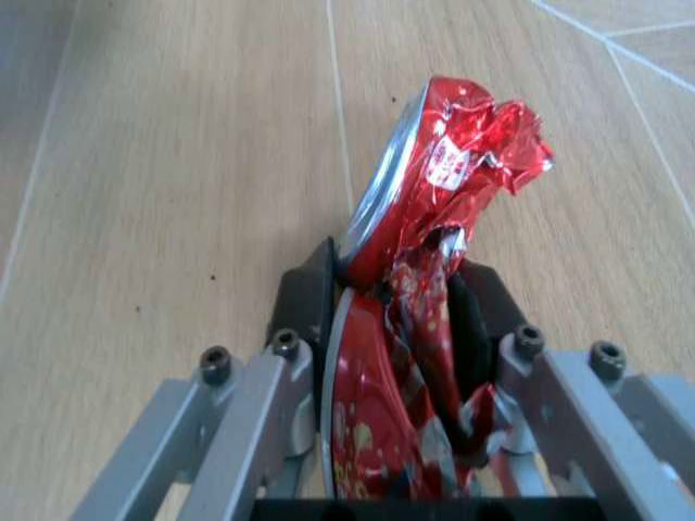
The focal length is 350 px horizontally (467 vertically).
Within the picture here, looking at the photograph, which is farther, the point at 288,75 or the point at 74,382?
the point at 288,75

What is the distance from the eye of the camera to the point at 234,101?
176 millimetres

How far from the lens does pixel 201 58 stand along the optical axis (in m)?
0.19

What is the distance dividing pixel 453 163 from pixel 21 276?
0.583 ft

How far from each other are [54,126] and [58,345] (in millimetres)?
91

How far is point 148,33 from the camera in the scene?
0.642 ft

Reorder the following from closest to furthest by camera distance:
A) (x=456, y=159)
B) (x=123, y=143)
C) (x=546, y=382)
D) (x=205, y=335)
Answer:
(x=546, y=382) < (x=456, y=159) < (x=205, y=335) < (x=123, y=143)

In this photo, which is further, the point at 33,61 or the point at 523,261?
the point at 33,61

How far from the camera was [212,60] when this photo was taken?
0.19m

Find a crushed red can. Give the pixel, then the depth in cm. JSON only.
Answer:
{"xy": [418, 282], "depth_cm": 10.8}

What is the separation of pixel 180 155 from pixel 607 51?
0.22 m

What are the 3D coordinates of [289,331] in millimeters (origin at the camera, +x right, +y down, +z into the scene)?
(-15, 14, 95)

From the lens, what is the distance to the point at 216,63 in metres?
0.19

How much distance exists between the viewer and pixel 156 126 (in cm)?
17.2

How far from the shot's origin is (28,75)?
18.7cm

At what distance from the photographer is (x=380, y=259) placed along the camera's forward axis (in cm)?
11.5

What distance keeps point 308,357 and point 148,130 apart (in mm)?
137

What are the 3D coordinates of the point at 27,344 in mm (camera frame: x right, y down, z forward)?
(-126, 24, 137)
